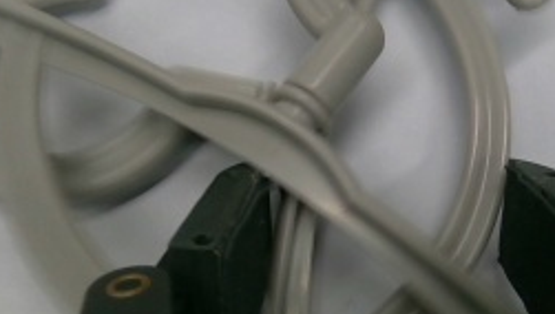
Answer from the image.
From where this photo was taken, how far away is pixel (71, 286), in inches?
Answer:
About 3.3 in from the camera.
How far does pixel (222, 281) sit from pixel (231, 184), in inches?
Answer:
It's about 0.9 in.
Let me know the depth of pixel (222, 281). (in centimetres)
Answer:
It's about 6.7 cm away.
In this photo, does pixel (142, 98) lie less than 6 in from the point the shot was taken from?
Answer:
yes
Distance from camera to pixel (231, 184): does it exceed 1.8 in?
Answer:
yes
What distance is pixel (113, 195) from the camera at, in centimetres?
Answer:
11.2 cm or so.
